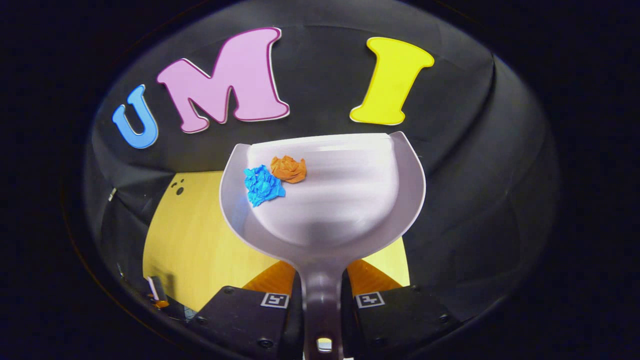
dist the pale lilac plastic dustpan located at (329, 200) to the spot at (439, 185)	61 centimeters.
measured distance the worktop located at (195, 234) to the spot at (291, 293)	47 centimeters.
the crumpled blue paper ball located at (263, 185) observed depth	17 centimeters.
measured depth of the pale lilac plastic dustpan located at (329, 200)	16 centimeters.
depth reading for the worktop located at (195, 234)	35 centimeters.
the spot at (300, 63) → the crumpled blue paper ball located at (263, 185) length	18 centimeters.
